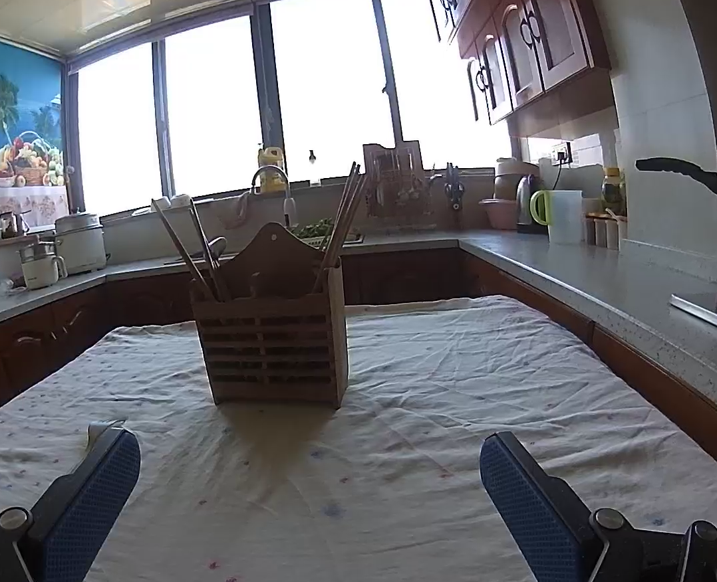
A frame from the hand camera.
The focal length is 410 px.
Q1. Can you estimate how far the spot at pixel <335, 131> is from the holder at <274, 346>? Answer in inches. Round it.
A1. 75 inches

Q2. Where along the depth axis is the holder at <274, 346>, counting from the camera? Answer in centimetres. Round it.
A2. 39 centimetres

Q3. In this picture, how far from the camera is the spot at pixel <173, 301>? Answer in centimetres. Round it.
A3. 149 centimetres

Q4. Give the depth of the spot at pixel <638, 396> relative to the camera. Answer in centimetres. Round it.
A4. 33 centimetres

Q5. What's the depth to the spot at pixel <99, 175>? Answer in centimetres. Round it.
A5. 211 centimetres

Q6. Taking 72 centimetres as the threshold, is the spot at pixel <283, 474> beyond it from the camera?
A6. No

